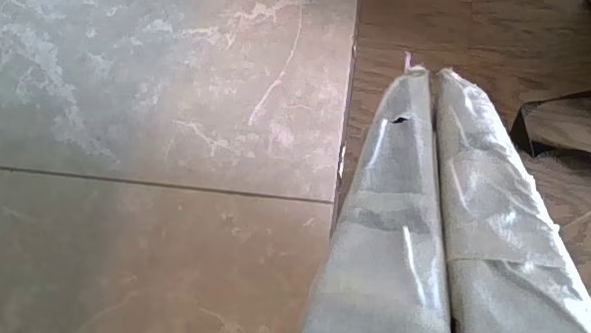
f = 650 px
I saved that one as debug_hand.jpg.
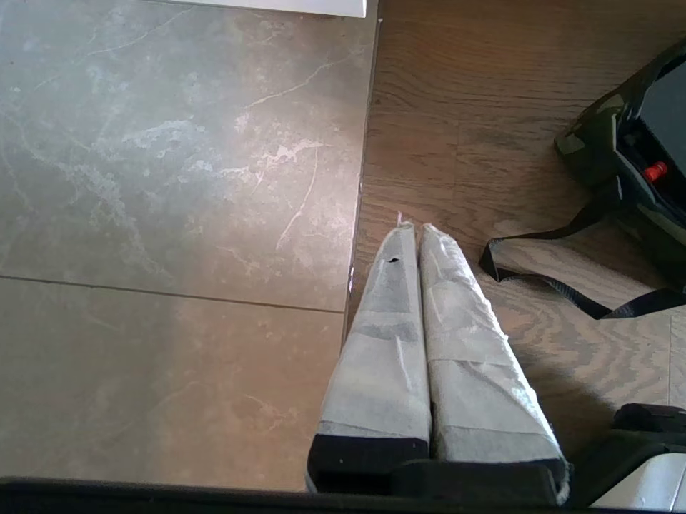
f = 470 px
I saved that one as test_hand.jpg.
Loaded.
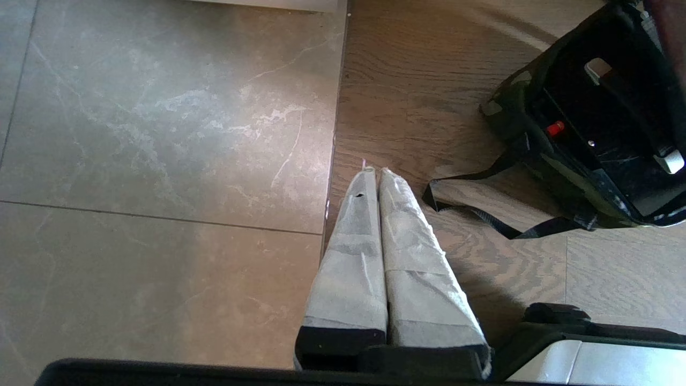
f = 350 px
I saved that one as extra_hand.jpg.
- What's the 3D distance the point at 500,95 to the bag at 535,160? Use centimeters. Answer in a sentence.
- The distance separating the point at 500,95 and the bag at 535,160 is roughly 12.4 centimetres.
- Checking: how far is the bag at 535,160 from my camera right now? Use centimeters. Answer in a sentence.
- Measured from the camera, the bag at 535,160 is 53.7 centimetres away.
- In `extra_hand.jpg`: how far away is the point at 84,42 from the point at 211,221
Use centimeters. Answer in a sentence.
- The point at 211,221 and the point at 84,42 sit about 43.7 centimetres from each other.
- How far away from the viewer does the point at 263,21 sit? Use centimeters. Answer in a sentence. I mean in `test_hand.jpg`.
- The point at 263,21 sits 68.2 centimetres from the camera.
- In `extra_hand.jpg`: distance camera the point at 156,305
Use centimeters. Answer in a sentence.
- The depth at the point at 156,305 is 59.3 centimetres.
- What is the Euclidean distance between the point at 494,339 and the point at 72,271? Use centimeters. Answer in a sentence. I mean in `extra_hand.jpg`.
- A string stretched from the point at 494,339 to the point at 72,271 would measure 75.9 centimetres.
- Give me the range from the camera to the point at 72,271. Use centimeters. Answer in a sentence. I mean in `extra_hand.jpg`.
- The point at 72,271 appears at a camera distance of 60.1 centimetres.
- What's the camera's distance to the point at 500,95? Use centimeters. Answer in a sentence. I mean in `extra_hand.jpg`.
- From where the picture was taken, the point at 500,95 is about 56.8 centimetres away.
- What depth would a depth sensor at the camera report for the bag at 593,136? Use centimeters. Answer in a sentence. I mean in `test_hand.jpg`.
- The bag at 593,136 is at a depth of 52.0 centimetres.
